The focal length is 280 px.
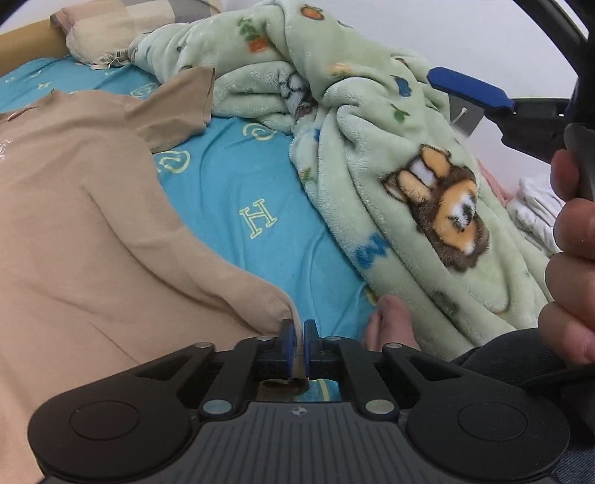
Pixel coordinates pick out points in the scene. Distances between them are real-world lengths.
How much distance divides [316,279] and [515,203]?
0.423m

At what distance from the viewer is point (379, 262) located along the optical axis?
0.296m

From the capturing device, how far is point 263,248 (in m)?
0.301

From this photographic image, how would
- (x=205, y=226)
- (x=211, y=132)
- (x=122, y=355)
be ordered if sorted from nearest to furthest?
(x=122, y=355)
(x=205, y=226)
(x=211, y=132)

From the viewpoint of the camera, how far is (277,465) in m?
0.042

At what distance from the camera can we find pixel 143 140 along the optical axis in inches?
12.18

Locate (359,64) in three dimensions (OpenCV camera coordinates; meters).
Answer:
(0.102, -0.338, 0.385)

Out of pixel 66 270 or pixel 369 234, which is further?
pixel 369 234

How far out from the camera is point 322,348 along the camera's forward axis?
10.7 cm

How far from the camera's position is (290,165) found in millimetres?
419

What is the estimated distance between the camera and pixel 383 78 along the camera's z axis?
37.4 centimetres

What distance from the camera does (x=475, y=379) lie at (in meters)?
0.064

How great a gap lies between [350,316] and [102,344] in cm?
23.0

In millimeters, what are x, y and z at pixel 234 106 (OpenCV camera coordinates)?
(-119, -279, 440)

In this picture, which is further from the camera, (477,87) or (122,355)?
(122,355)

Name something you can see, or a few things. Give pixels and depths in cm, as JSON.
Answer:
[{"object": "blue patterned bedsheet", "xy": [253, 179], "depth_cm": 37.5}, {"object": "tan short-sleeved shirt", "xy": [84, 223], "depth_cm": 20.3}, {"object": "bulky green fleece blanket", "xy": [389, 156], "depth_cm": 30.4}]

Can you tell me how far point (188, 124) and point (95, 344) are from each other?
0.361 m

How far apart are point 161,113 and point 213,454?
1.539ft
